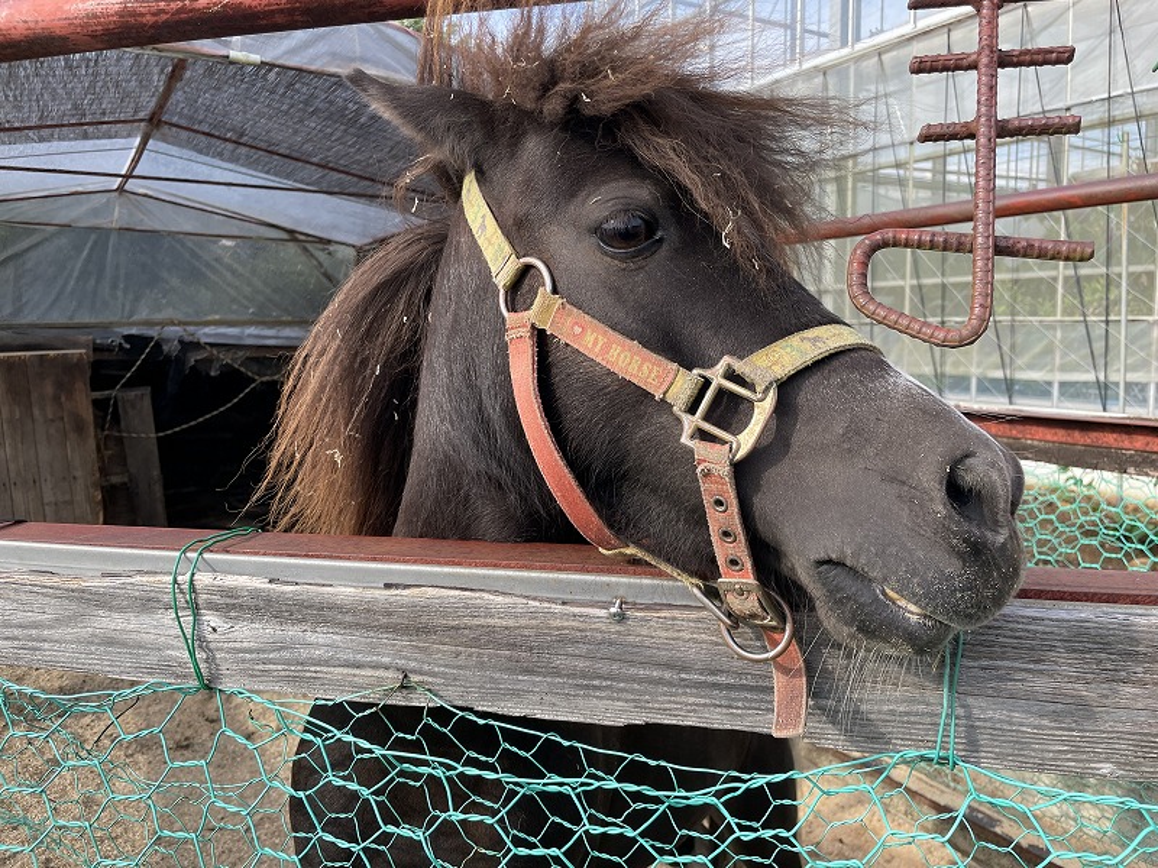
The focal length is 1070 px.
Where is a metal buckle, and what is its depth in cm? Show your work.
Position in the image: (737, 389)
Opposite edges: (694, 447), (759, 369)
Apparent size = √((759 - 694)² + (447 - 369)²) = 102 px
Physical size ≈ 6.0 cm
Distance from the camera = focal length × physical size / apparent size = 1070 × 6.0 / 102 = 62.9 cm
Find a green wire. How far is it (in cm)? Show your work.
Position in the image: (188, 592)
Opposite edges: (197, 684), (207, 537)
Apparent size = √((207 - 197)² + (684 - 537)²) = 147 px
Physical size ≈ 9.2 cm
Distance from the camera = focal length × physical size / apparent size = 1070 × 9.2 / 147 = 67.0 cm
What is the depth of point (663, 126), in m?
0.716
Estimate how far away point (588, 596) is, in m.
0.615
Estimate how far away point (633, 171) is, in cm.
71.6
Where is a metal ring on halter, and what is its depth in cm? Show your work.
Position in the image: (736, 622)
Opposite edges: (689, 586), (789, 645)
Apparent size = √((789 - 689)² + (645 - 586)²) = 116 px
Physical size ≈ 6.4 cm
Distance from the camera = focal length × physical size / apparent size = 1070 × 6.4 / 116 = 59.0 cm
